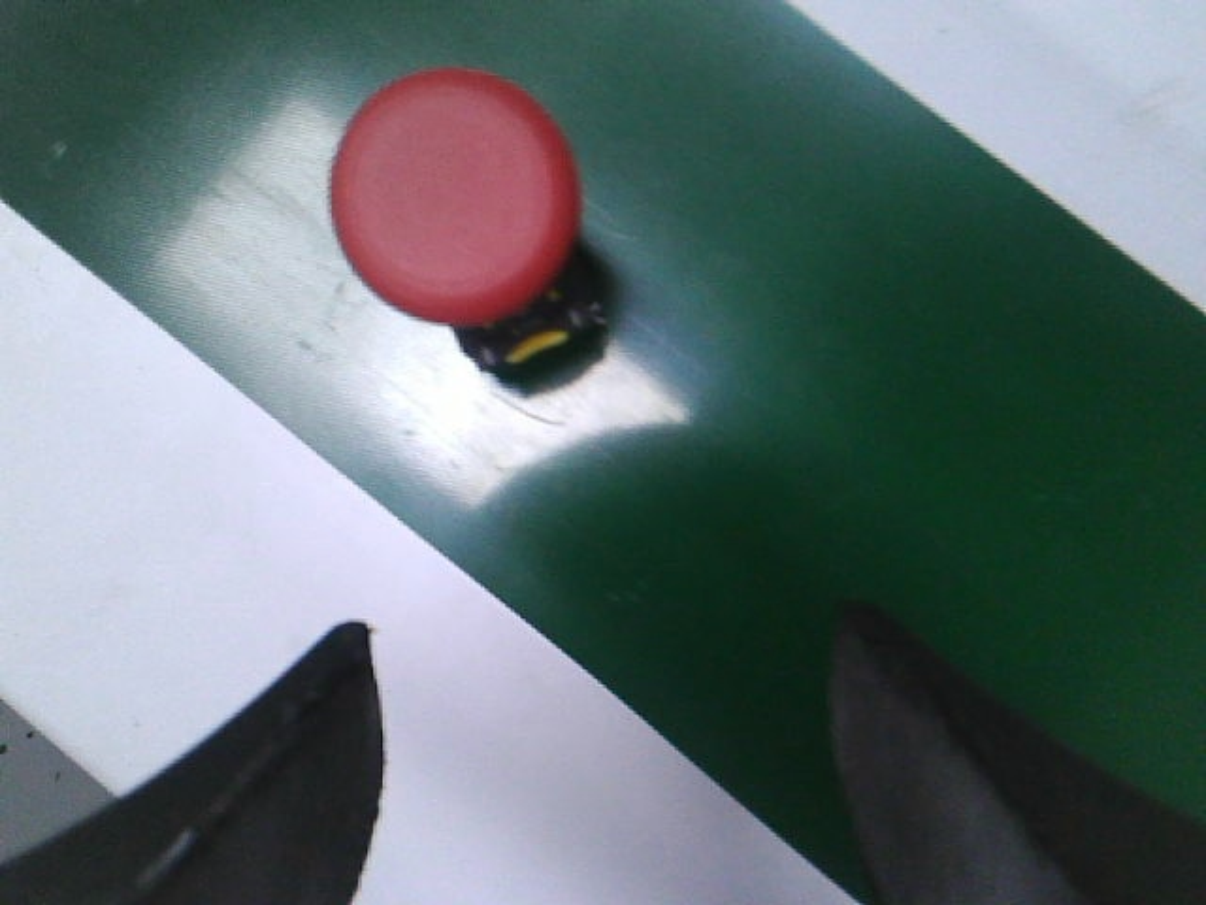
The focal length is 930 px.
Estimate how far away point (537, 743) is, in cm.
27.9
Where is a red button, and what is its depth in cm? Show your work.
Pixel: (455, 178)
Edges: (456, 68), (456, 325)
Size in pixels = 325 - 68 = 257 px
Real size ≈ 3.2 cm
Depth = focal length · real size / size in pixels = 930 · 3.2 / 257 = 11.6 cm
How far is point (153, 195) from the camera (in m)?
0.214
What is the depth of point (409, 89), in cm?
11.7
